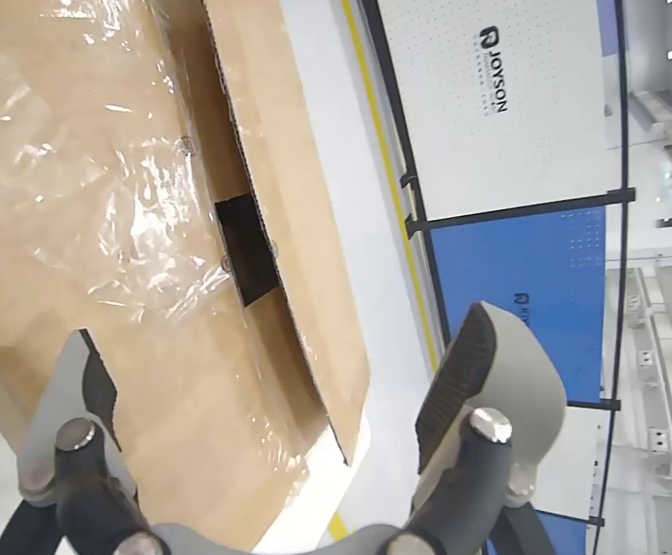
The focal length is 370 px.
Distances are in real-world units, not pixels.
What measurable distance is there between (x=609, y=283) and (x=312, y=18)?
7.060ft

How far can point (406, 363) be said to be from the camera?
2444 millimetres

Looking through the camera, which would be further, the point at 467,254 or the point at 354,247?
the point at 467,254

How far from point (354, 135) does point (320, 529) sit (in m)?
1.804

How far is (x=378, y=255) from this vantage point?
7.107 ft

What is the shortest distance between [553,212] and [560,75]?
71.2 centimetres

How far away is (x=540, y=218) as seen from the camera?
2278mm

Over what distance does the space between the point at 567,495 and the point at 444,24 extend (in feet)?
11.601

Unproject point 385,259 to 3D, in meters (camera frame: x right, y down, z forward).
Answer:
(0.268, -0.079, 2.235)

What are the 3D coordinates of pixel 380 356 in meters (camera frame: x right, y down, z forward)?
(0.229, 0.465, 2.129)

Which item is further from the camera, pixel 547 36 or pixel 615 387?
pixel 615 387

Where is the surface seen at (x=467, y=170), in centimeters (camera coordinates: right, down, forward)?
(75.9, -60.9, 232.1)

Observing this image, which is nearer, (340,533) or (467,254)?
(340,533)

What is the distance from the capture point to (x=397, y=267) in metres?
2.383

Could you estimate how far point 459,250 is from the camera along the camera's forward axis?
260.6cm

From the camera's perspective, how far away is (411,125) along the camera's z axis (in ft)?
7.600

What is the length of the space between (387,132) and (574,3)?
3.404ft

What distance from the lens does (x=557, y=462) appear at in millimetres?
3018

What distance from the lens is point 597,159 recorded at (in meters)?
2.012

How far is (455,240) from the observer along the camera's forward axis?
258.3cm

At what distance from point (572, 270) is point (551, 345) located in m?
0.572
